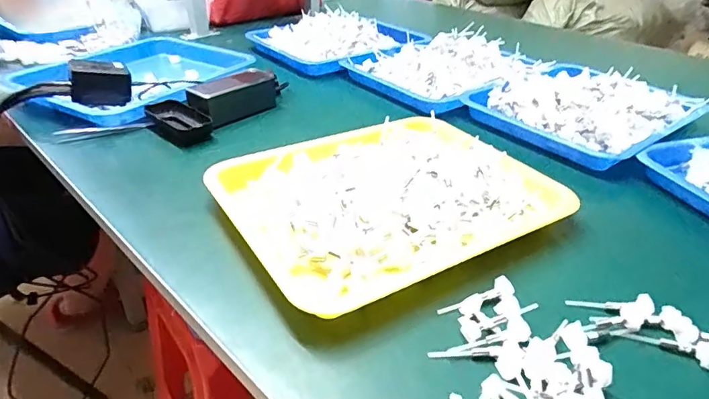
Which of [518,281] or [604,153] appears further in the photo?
[604,153]

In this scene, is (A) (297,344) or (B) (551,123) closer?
(A) (297,344)

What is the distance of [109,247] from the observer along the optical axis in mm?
1166

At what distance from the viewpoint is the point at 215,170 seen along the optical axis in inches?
20.38

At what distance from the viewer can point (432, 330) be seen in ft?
1.23

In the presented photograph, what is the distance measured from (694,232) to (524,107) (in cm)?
29.6

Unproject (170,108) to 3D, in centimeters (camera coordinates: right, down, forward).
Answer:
(-27.0, -13.4, 70.4)

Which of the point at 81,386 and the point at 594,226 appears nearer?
the point at 594,226

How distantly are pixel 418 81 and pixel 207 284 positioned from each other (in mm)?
546

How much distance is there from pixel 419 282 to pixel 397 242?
0.134 feet

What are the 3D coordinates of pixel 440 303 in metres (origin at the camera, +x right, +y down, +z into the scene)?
(0.071, 0.087, 0.399)

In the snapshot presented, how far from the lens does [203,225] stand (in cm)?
48.6

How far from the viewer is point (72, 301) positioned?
1267 mm

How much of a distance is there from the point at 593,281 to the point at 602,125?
337 millimetres

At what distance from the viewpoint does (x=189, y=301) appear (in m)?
0.40

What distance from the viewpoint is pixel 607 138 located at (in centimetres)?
66.7

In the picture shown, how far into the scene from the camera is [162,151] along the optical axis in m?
0.63

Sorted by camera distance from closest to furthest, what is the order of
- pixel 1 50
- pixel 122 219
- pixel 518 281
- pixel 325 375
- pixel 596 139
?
pixel 325 375 → pixel 518 281 → pixel 122 219 → pixel 596 139 → pixel 1 50

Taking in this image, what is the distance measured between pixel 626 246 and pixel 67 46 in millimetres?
1074

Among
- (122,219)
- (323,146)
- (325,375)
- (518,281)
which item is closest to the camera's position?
(325,375)

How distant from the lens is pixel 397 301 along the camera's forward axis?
405 millimetres

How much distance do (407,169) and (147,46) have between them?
2.412 feet

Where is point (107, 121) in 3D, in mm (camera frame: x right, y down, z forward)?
(-348, -110, 673)
